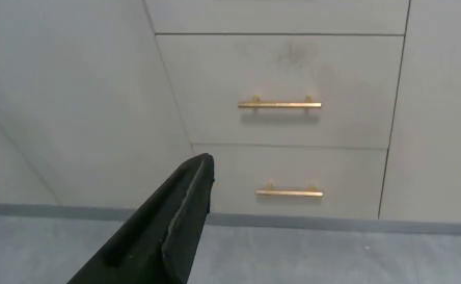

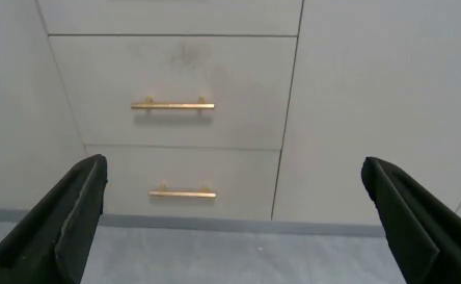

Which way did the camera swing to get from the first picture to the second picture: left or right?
right
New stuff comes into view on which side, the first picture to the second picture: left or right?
right
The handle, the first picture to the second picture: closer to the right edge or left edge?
left edge
